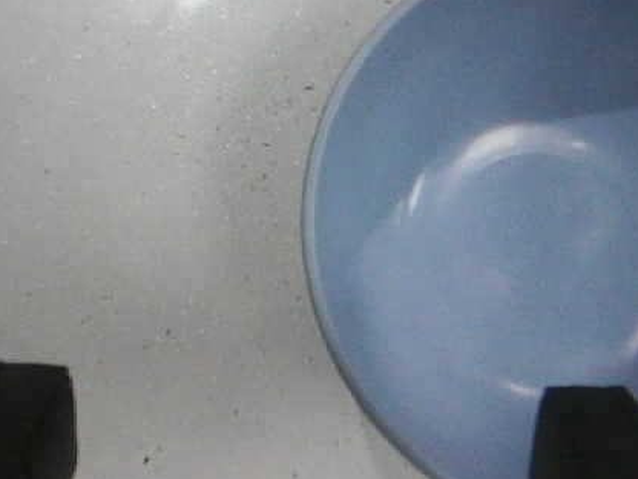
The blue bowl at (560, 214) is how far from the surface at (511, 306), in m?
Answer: 0.032 metres
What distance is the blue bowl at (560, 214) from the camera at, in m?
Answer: 0.231 metres
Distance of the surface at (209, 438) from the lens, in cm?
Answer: 22.4 centimetres
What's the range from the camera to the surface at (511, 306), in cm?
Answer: 22.8 centimetres
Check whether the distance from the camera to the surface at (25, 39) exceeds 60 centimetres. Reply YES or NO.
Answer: NO
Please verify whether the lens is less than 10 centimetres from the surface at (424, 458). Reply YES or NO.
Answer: NO
